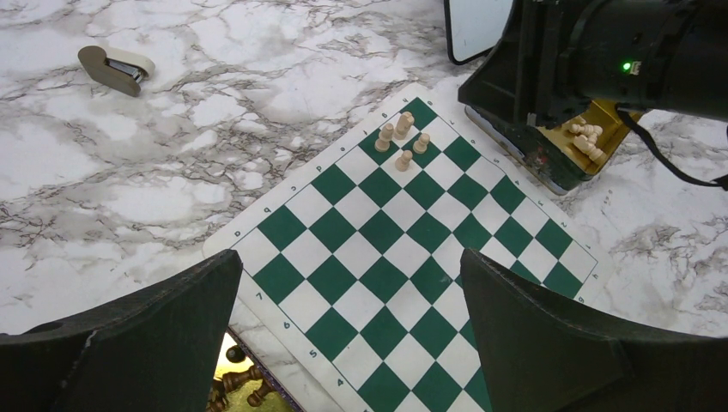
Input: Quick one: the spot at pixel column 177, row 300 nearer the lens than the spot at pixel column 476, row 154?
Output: Yes.
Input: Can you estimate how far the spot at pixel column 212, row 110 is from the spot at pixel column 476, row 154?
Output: 317 millimetres.
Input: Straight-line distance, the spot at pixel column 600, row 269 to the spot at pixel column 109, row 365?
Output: 485 millimetres.
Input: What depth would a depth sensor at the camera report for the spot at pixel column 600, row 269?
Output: 431 millimetres.
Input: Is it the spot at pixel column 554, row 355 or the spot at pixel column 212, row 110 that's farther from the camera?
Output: The spot at pixel column 212, row 110.
